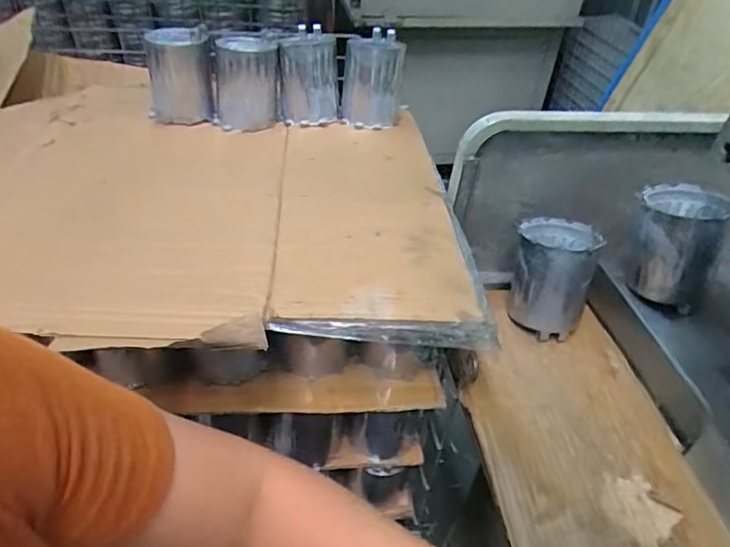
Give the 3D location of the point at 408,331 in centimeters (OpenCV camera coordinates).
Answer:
(3.9, 5.3, 49.6)

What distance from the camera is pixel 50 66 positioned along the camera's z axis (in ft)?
4.351

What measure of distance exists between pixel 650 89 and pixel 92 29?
65.75 inches

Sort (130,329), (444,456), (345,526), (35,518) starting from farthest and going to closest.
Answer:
(444,456) > (130,329) > (345,526) > (35,518)

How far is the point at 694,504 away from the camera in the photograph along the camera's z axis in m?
0.515

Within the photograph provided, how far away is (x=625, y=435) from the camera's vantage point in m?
0.564

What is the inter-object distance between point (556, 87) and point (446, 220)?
1.613 m

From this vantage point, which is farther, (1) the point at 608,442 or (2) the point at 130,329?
(1) the point at 608,442

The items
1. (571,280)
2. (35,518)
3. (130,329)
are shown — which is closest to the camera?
(35,518)

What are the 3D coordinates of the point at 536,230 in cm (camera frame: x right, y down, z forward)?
(21.1, -5.3, 67.7)

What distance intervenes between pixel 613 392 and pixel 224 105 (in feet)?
2.340

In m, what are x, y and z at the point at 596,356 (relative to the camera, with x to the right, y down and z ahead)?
(0.274, 0.098, 0.651)

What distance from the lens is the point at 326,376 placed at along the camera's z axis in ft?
2.024

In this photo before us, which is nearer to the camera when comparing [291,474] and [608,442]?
[291,474]

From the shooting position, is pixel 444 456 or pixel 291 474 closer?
pixel 291 474

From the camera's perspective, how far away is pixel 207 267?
0.538m

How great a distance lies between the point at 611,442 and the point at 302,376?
1.078 feet

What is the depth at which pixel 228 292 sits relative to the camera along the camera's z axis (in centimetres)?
51.1

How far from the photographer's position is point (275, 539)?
34.4cm

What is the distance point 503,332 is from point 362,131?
0.364m

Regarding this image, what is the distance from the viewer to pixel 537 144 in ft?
2.088

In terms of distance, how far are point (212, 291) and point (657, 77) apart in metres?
1.684

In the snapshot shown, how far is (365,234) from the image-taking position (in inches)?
23.79
